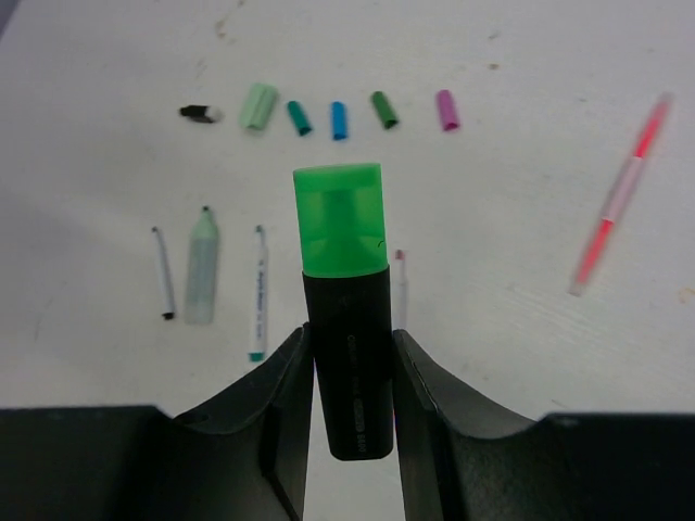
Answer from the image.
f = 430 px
From point [547, 86], how far is point [81, 24]? Measure in mm.
approx. 495 millimeters

Could you figure out which of point [378, 410] and point [547, 86] is farther away?
point [547, 86]

Quick one: depth of point [25, 271]? Measure in mm.
approx. 429 millimeters

